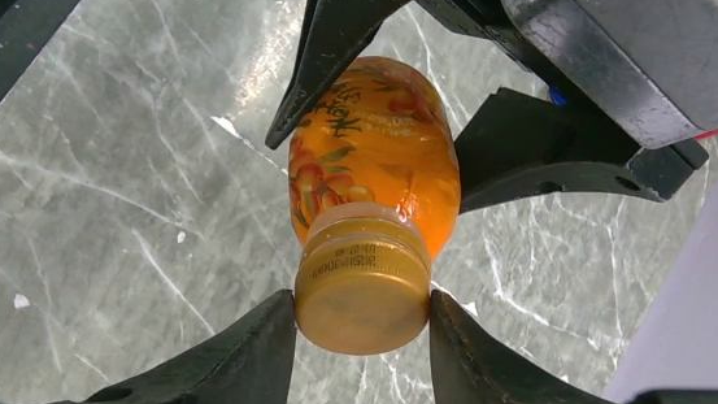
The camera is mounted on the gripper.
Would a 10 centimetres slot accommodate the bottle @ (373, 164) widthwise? Yes.
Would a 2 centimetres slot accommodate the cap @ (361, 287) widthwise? No.
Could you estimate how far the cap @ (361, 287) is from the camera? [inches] It's roughly 5.4 inches from the lens.
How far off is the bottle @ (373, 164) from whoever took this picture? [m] About 0.161 metres from the camera.
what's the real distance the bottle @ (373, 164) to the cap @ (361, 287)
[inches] I get 1.7 inches.
